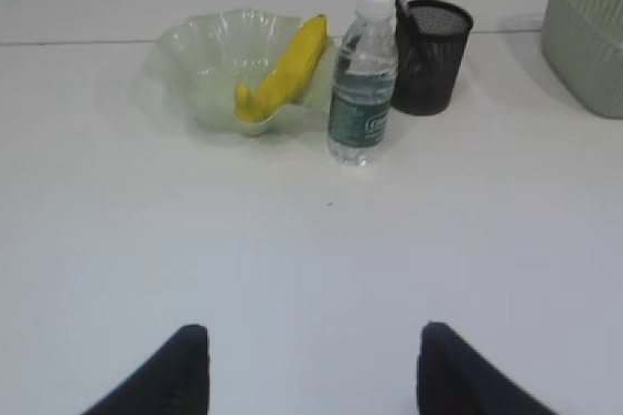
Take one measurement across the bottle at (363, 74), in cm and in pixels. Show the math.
Physical size ≈ 5.5 cm
Edges: (335, 71), (394, 78)
Apparent size = √((394 - 335)² + (78 - 71)²) = 59 px
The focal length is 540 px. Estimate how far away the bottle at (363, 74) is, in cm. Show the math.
Distance from the camera = focal length × physical size / apparent size = 540 × 5.5 / 59 = 50.3 cm
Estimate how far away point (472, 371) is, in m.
0.095
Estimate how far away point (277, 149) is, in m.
0.584
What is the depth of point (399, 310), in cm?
45.5
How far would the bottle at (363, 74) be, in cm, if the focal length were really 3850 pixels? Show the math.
Distance from the camera = focal length × physical size / apparent size = 3850 × 5.5 / 59 = 358.9 cm
